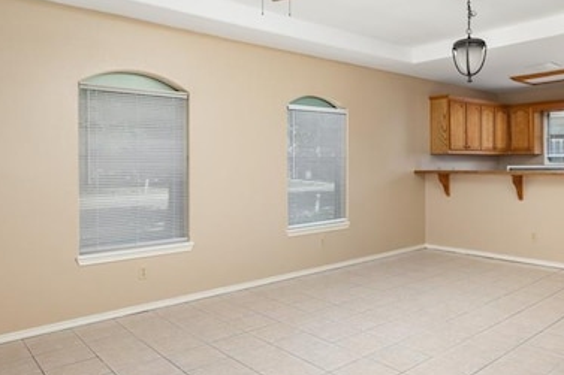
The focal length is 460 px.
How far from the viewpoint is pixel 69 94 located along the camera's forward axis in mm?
3861

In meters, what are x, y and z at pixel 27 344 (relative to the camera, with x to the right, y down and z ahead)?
(-1.75, 1.09, 3.63)

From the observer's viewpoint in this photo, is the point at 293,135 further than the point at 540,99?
No

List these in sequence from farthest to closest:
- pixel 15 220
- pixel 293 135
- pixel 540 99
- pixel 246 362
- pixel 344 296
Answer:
pixel 540 99
pixel 293 135
pixel 344 296
pixel 15 220
pixel 246 362

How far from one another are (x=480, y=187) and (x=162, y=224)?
399 centimetres

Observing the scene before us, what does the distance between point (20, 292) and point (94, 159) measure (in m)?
1.10

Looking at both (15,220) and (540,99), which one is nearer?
(15,220)

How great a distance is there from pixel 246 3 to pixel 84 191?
2104 mm

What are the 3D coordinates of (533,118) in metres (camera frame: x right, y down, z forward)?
(4.24, -1.16, 7.26)

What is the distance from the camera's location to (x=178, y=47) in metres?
4.37

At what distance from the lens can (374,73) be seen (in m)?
5.90

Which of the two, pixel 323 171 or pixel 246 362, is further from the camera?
pixel 323 171

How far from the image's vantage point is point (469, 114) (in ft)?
22.4

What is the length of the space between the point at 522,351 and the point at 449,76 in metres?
4.49

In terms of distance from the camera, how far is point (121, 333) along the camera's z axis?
374cm

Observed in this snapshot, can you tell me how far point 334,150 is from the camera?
5.62 meters

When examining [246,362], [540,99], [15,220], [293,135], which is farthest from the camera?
[540,99]

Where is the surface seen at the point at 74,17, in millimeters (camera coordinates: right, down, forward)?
(-1593, -1341, 3842)

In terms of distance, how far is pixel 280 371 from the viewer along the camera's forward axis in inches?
115

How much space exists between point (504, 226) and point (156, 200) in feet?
13.6

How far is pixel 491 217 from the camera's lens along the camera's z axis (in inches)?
226

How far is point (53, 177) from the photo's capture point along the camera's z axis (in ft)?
12.6

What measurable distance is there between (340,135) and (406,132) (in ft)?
4.03
